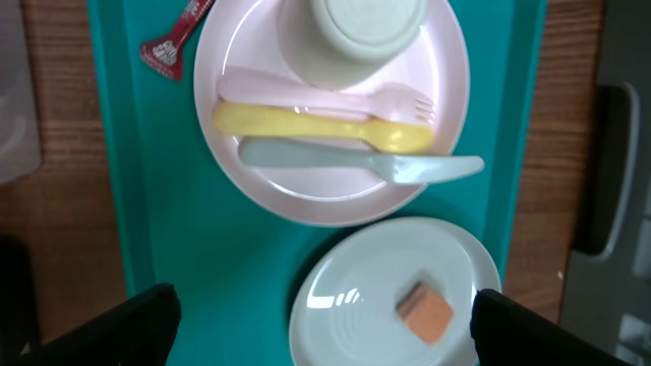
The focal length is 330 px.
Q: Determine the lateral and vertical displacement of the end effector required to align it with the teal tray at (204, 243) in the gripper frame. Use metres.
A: Move 0.091 metres left and 0.077 metres down.
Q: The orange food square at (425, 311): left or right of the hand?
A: My answer: right.
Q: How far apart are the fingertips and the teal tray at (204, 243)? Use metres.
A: roughly 0.177 metres
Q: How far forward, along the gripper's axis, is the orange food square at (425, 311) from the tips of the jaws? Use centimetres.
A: Roughly 12.5 centimetres ahead of the tips.
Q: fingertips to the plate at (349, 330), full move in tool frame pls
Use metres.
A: It's 0.020 metres right, 0.168 metres down and 0.130 metres forward in the gripper's frame.
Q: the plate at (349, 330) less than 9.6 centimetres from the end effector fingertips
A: No.
